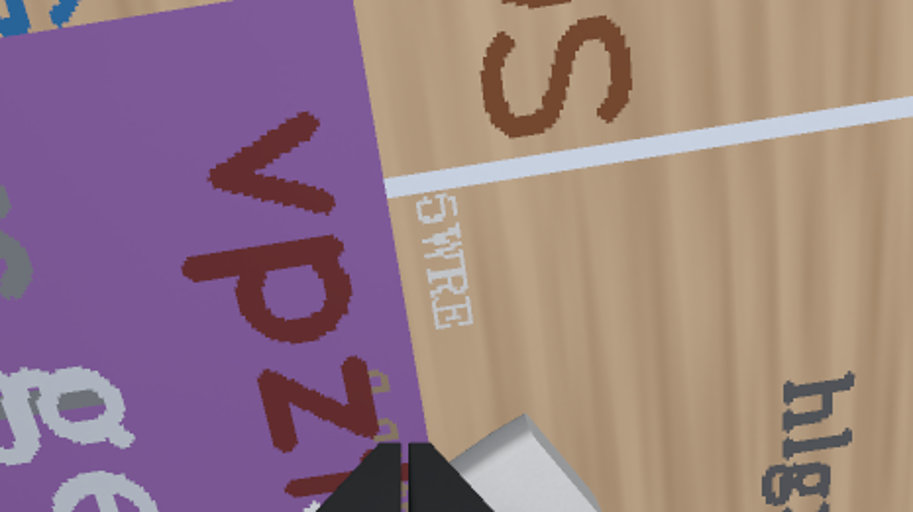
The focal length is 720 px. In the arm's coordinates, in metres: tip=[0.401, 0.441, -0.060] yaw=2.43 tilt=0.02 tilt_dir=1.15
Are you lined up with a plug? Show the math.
Plug: pixel (529, 487)
Where the gripper would land: (404, 431)
Error right in the image ≈ 0.019 m
Error up in the image ≈ -0.005 m
Image right, in the arm's axes = (cos(yaw), sin(yaw)) = (cos(2.43), sin(2.43)) = (-0.757, 0.653)
Image up, in the arm's axes = (-sin(yaw), cos(yaw)) = (-0.653, -0.757)
Move = error right * image right + error up * image up = 0.019 * (-0.757, 0.653) + (-0.005) * (-0.653, -0.757) = (-0.011, 0.016) m
Target = tip + move = (0.401, 0.441) + (-0.011, 0.016) = (0.390, 0.457) m
Distance to move = sqrt((-0.011)^2 + 0.016^2) = 0.019 m
Lined up (within 0.02 m)? 0.019 < 0.02, so yes
